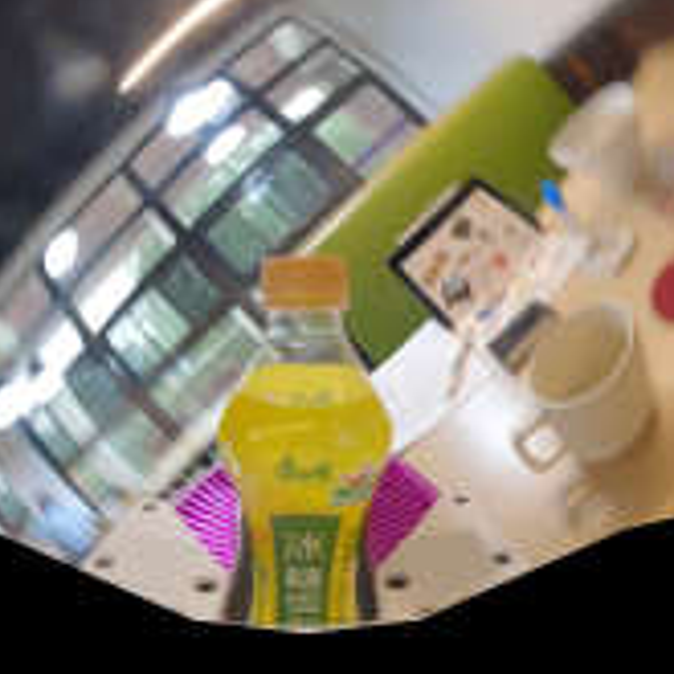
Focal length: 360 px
- the spot at pixel (406, 390) distance from lens (m): 0.54
- measured distance the spot at pixel (226, 194) to the spot at pixel (406, 390) (m): 2.50
- the spot at pixel (67, 128) z-depth (m): 1.77
- depth of the spot at pixel (34, 222) (m): 2.19
